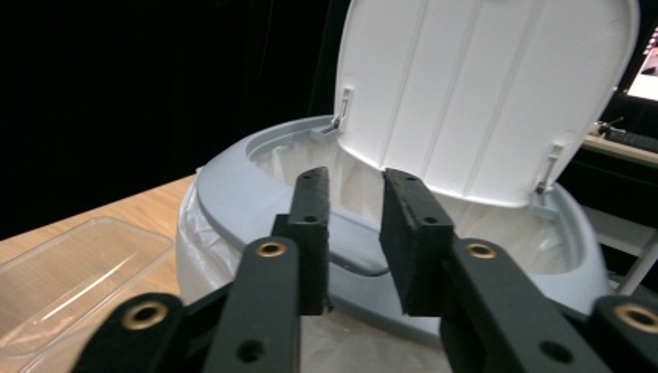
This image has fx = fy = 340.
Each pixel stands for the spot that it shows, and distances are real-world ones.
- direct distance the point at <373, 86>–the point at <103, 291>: 37.6 cm.
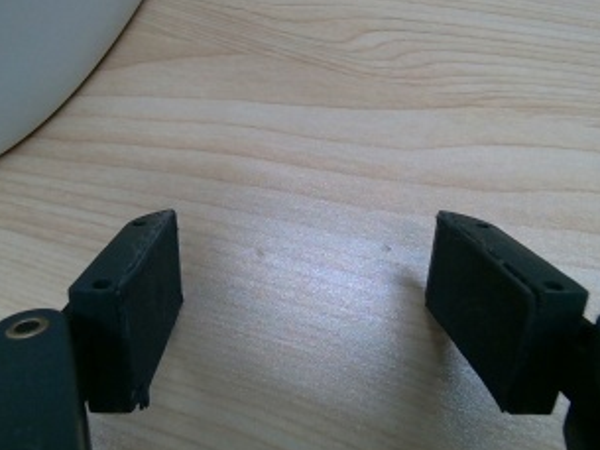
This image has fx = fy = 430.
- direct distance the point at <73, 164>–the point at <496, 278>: 11.6 cm.
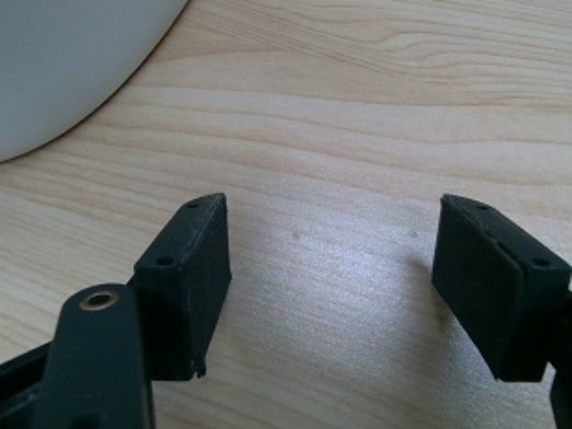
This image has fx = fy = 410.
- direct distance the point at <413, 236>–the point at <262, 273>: 4.5 cm.
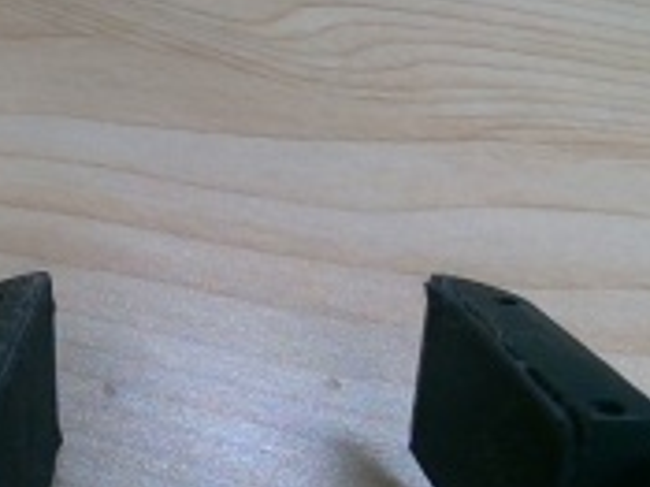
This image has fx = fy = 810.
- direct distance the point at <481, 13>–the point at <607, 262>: 6.6 cm.
